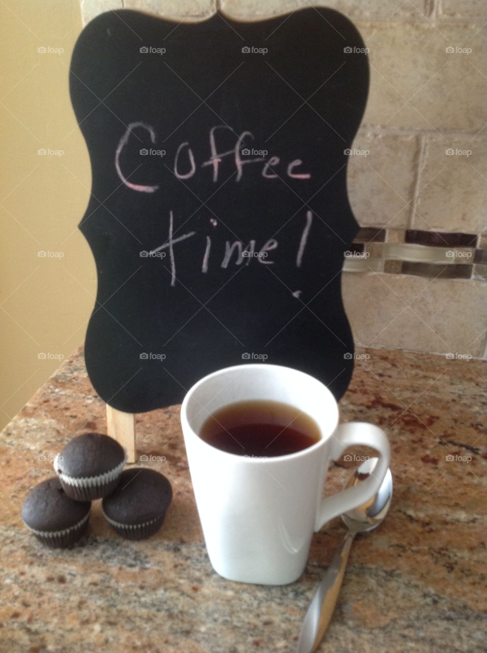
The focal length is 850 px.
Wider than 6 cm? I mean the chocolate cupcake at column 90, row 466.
no
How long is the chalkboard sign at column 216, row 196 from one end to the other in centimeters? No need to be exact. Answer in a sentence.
It's 26 cm long.
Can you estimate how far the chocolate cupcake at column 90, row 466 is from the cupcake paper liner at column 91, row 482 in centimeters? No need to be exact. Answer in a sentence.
They're about 1 cm apart.
